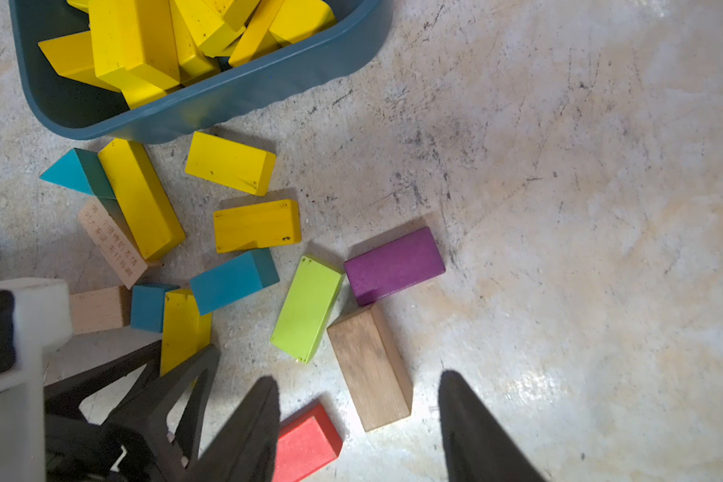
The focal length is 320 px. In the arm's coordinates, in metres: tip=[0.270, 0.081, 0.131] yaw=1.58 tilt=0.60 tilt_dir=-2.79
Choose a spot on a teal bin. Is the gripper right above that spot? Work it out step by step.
Teal bin: pixel (240, 95)
Going straight down, the gripper lands at: (397, 319)
Offset right in the picture ~ -0.091 m
Offset up in the picture ~ 0.130 m
Picture right, in the arm's axes = (cos(yaw), sin(yaw)) = (cos(1.58), sin(1.58)) = (-0.009, 1.000)
Picture up, in the arm's axes = (-sin(yaw), cos(yaw)) = (-1.000, -0.009)
Move = offset right * picture right + offset up * picture up = -0.091 * (-0.009, 1.000) + 0.130 * (-1.000, -0.009) = (-0.129, -0.092) m
New position = tip + move = (0.270, 0.081) + (-0.129, -0.092) = (0.141, -0.011) m
Distance to move = sqrt((-0.129)**2 + (-0.092)**2) = 0.158 m
Lined up (within 0.02 m)? 0.158 >= 0.02, so no
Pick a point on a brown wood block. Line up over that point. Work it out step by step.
Brown wood block: pixel (370, 362)
Going straight down, the gripper lands at: (397, 319)
Offset right in the picture ~ -0.012 m
Offset up in the picture ~ -0.019 m
Picture right, in the arm's axes = (cos(yaw), sin(yaw)) = (cos(1.58), sin(1.58)) = (-0.009, 1.000)
Picture up, in the arm's axes = (-sin(yaw), cos(yaw)) = (-1.000, -0.009)
Move = offset right * picture right + offset up * picture up = -0.012 * (-0.009, 1.000) + (-0.019) * (-1.000, -0.009) = (0.019, -0.012) m
New position = tip + move = (0.270, 0.081) + (0.019, -0.012) = (0.289, 0.069) m
Distance to move = sqrt(0.019**2 + (-0.012)**2) = 0.022 m
Already lined up (within 0.02 m)? 0.022 >= 0.02, so no
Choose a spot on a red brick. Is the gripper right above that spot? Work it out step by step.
Red brick: pixel (305, 447)
Going straight down, the gripper lands at: (397, 319)
Offset right in the picture ~ -0.059 m
Offset up in the picture ~ -0.077 m
Picture right, in the arm's axes = (cos(yaw), sin(yaw)) = (cos(1.58), sin(1.58)) = (-0.009, 1.000)
Picture up, in the arm's axes = (-sin(yaw), cos(yaw)) = (-1.000, -0.009)
Move = offset right * picture right + offset up * picture up = -0.059 * (-0.009, 1.000) + (-0.077) * (-1.000, -0.009) = (0.078, -0.058) m
New position = tip + move = (0.270, 0.081) + (0.078, -0.058) = (0.348, 0.023) m
Distance to move = sqrt(0.078**2 + (-0.058)**2) = 0.097 m
Lined up (within 0.02 m)? 0.097 >= 0.02, so no
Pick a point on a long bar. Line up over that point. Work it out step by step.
Long bar: pixel (141, 198)
Going straight down, the gripper lands at: (397, 319)
Offset right in the picture ~ -0.188 m
Offset up in the picture ~ 0.077 m
Picture right, in the arm's axes = (cos(yaw), sin(yaw)) = (cos(1.58), sin(1.58)) = (-0.009, 1.000)
Picture up, in the arm's axes = (-sin(yaw), cos(yaw)) = (-1.000, -0.009)
Move = offset right * picture right + offset up * picture up = -0.188 * (-0.009, 1.000) + 0.077 * (-1.000, -0.009) = (-0.075, -0.189) m
New position = tip + move = (0.270, 0.081) + (-0.075, -0.189) = (0.195, -0.108) m
Distance to move = sqrt((-0.075)**2 + (-0.189)**2) = 0.203 m
Already lined up (within 0.02 m)? 0.203 >= 0.02, so no
